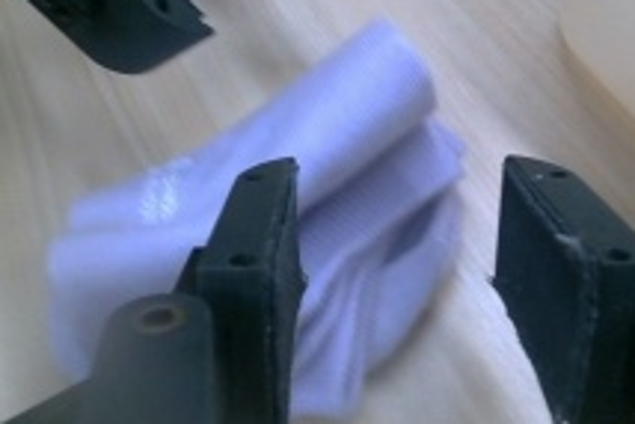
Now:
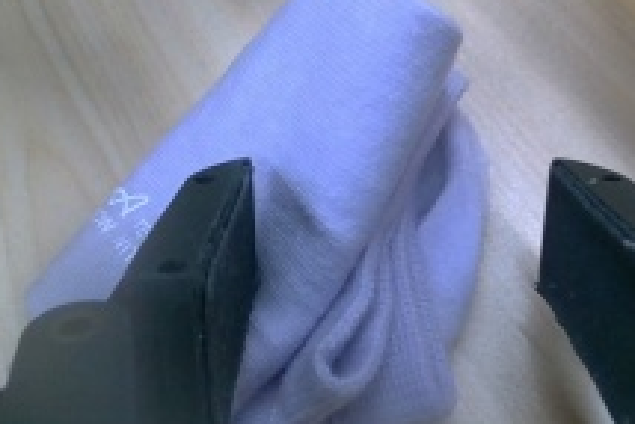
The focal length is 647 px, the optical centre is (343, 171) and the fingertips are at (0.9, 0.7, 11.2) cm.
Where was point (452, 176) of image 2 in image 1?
[425, 241]
